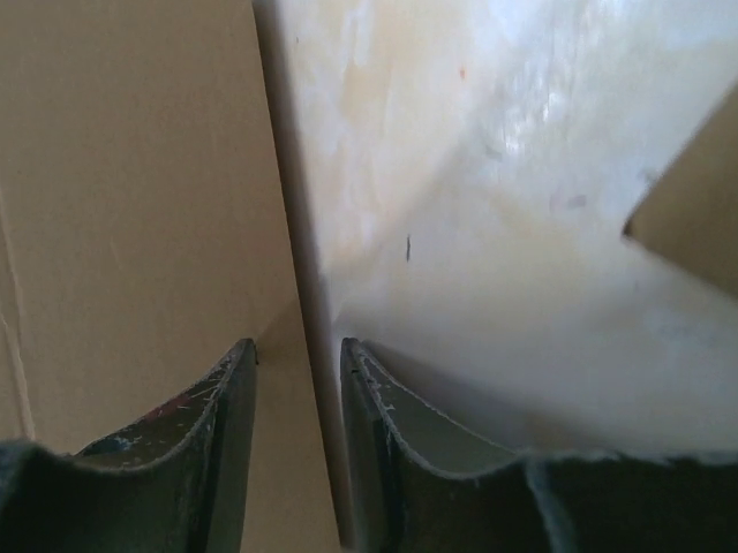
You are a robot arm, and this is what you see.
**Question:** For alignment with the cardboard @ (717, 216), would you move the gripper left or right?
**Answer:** right

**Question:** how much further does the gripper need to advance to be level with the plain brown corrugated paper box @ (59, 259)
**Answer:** 1.1 centimeters

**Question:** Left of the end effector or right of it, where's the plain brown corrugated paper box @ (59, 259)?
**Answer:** left

